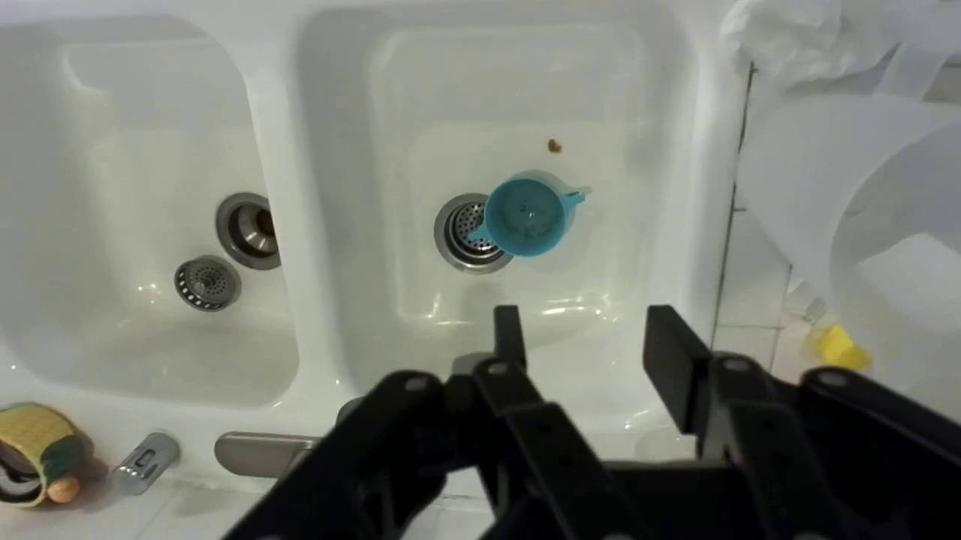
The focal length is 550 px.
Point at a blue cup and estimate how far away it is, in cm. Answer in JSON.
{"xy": [527, 217], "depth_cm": 67.3}
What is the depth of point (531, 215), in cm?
67.1
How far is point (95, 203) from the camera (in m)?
0.764
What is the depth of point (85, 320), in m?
0.755
